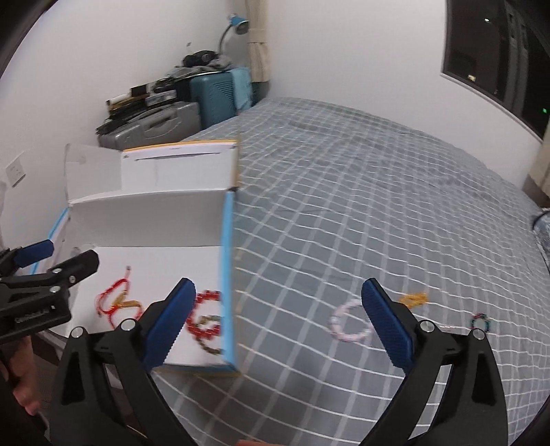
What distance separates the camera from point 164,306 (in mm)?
79

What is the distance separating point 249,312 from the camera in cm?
28.5

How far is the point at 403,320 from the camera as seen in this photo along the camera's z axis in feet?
0.232

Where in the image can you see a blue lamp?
[238, 25]

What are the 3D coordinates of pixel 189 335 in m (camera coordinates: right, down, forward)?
(-0.128, 0.157, 0.248)

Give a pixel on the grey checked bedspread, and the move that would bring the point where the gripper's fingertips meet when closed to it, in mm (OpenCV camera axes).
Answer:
(361,213), offset (187, -62, 343)

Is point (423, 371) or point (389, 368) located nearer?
point (423, 371)

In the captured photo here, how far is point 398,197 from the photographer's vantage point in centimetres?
55.6

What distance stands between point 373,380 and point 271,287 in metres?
0.212

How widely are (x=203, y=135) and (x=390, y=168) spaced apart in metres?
0.739

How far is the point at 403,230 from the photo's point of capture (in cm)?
44.0

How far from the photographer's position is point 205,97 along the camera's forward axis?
0.818 m

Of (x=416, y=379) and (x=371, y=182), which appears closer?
(x=416, y=379)

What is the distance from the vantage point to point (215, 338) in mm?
250

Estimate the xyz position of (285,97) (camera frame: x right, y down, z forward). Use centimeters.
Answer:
(2.4, -73.6, 108.5)

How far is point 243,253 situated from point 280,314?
12.8cm

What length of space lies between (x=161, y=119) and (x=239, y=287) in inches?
30.20

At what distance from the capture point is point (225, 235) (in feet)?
0.776

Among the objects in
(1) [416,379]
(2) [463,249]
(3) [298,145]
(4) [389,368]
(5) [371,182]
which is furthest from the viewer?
(3) [298,145]
